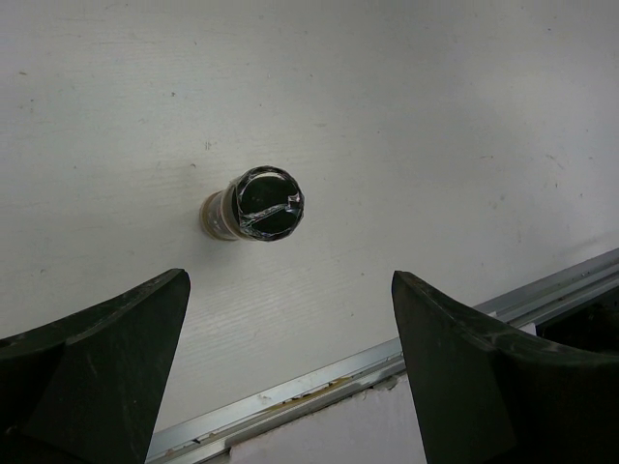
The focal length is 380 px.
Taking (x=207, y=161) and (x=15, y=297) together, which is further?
(x=207, y=161)

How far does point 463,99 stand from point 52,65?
0.378 metres

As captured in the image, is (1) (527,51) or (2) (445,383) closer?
(2) (445,383)

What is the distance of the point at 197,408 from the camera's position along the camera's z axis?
0.947ft

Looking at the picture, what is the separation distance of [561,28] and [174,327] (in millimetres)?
589

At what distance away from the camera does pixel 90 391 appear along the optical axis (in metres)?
0.083

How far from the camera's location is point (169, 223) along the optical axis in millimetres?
284

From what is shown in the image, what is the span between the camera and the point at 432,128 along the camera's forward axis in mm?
388

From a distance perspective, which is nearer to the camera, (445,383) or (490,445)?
(490,445)

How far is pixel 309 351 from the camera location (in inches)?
12.87

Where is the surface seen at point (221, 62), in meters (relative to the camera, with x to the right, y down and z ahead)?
(-0.064, -0.139, 0.302)

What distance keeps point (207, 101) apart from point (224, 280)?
0.465 feet

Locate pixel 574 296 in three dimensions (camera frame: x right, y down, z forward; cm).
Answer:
(34.8, 7.8, 48.0)

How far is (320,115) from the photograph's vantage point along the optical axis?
337 mm

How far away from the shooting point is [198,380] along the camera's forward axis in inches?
11.38

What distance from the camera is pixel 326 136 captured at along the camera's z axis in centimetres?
33.8

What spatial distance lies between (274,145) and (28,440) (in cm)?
27.6

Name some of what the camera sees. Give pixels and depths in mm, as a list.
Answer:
- metal rail (319,382): 333 mm
